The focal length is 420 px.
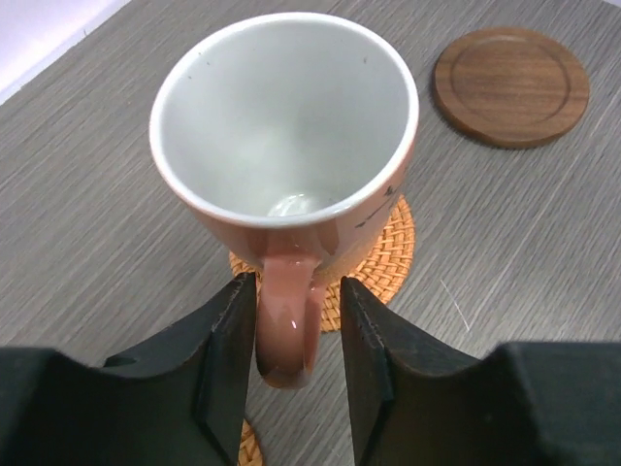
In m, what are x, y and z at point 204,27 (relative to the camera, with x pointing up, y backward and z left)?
(0.149, -0.302, 0.077)

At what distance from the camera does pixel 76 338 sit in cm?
21.6

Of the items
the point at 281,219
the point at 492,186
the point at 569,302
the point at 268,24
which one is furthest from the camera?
the point at 492,186

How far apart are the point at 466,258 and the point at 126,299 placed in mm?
181

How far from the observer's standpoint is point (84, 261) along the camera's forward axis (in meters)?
0.234

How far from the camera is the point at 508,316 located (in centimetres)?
20.5

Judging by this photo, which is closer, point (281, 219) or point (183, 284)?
point (281, 219)

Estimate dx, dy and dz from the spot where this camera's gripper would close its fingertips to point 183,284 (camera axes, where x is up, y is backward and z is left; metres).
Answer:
(-0.009, -0.074, 0.063)

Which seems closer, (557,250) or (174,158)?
(174,158)

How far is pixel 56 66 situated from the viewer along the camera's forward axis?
11.72 inches

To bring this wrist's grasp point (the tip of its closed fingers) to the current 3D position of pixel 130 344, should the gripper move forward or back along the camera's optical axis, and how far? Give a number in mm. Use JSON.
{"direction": "forward", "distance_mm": 63}

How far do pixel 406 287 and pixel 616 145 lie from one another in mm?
148

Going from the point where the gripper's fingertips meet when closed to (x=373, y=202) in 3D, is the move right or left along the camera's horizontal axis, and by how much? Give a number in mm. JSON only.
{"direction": "right", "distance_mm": 22}

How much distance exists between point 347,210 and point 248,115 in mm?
74

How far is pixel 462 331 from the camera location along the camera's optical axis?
0.667 feet

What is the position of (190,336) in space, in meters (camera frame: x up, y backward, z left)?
(-0.022, -0.089, 0.026)

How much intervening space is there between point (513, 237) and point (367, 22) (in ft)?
0.579

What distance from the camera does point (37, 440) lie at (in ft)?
0.111

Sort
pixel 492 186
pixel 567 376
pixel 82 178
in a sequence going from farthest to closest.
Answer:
pixel 82 178 > pixel 492 186 > pixel 567 376

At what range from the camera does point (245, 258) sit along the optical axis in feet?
0.454

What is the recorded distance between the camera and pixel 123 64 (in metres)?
0.293

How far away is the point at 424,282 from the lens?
21.4 centimetres

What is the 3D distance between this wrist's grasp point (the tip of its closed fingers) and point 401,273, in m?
0.079

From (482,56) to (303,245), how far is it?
21.4 cm

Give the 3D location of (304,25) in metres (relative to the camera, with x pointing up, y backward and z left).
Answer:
(0.070, -0.141, 0.002)

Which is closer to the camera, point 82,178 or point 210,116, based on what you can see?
point 210,116

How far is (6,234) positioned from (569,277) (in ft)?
1.030
